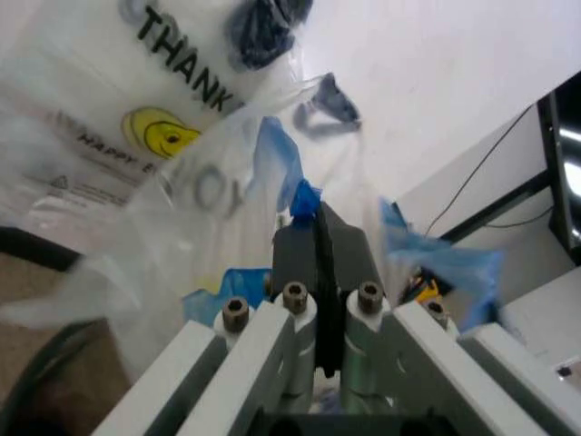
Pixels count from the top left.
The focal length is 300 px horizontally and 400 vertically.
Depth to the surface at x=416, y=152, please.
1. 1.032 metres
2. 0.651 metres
2

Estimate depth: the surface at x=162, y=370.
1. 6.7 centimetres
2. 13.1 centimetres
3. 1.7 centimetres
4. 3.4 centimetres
1

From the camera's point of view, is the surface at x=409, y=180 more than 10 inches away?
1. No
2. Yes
2

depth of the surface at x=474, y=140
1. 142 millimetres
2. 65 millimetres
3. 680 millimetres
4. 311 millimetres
3

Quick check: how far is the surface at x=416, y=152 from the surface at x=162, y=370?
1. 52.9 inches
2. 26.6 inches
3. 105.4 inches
2

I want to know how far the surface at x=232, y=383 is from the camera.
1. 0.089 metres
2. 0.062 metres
2

